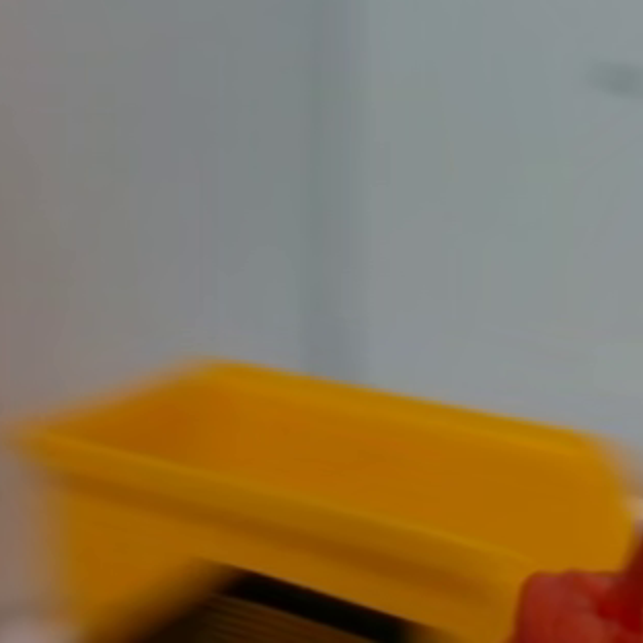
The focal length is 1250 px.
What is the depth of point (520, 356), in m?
0.835
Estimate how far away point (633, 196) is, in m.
0.803
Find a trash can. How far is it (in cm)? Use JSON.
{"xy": [331, 479], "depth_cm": 53.3}
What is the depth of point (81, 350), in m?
0.599
